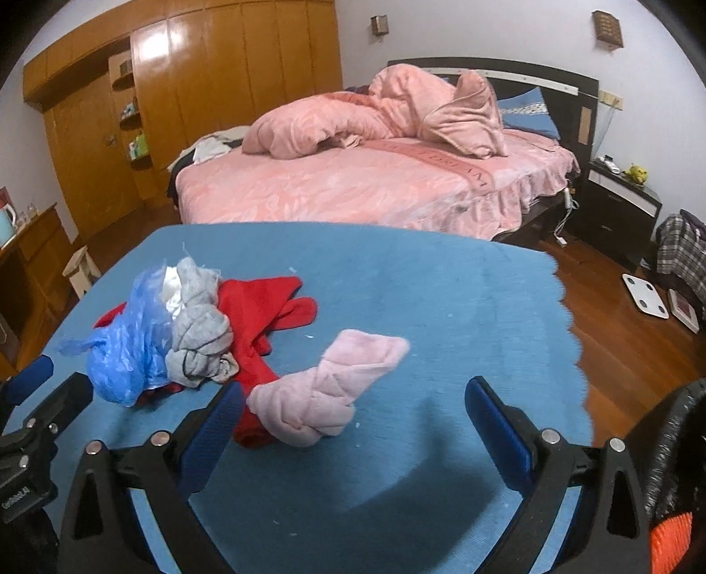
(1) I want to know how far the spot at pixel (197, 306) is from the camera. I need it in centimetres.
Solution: 13.8 centimetres.
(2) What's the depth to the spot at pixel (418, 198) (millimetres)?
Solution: 545 millimetres.
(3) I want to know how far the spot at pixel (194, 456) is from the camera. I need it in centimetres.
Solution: 6.1 centimetres.
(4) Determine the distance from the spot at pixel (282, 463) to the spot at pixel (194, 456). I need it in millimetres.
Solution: 72 millimetres.
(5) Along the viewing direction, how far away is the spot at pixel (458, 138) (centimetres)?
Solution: 73.6 centimetres.
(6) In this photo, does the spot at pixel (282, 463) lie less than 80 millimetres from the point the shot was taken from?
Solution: No.
